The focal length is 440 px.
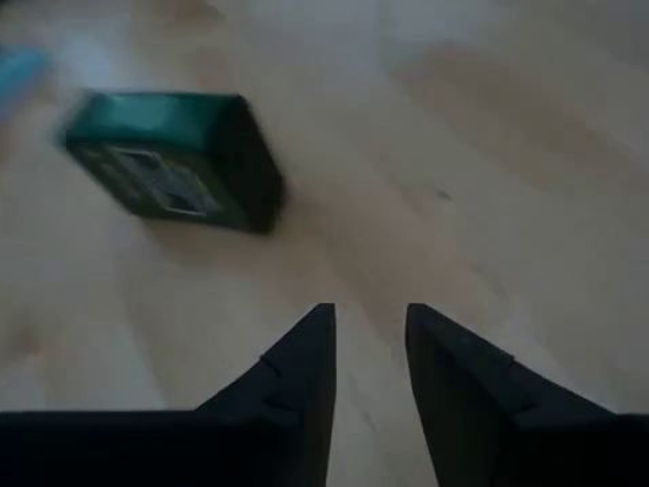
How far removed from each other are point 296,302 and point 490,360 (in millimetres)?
113

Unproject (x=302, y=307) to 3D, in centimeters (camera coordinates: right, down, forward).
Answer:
(-0.9, 2.6, 17.7)

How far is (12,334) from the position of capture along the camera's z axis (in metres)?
0.206

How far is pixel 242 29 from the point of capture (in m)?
0.306

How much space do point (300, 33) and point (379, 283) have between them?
19.3cm

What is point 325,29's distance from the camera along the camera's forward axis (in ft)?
0.924

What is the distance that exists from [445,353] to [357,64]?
21.6cm

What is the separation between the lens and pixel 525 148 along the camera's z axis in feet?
0.634

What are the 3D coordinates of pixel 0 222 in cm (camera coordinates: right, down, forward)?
(-18.8, -1.2, 25.4)

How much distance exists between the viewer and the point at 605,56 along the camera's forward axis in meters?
0.212

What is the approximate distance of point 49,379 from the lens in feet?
0.615

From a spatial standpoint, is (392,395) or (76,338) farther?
(76,338)

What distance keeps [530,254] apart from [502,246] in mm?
11

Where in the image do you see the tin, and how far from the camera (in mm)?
(171, 160), 171 mm

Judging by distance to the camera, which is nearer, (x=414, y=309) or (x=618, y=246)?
(x=414, y=309)

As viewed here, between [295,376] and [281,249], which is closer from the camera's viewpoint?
[295,376]

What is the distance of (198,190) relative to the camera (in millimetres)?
184

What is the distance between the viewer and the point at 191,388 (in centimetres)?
16.9
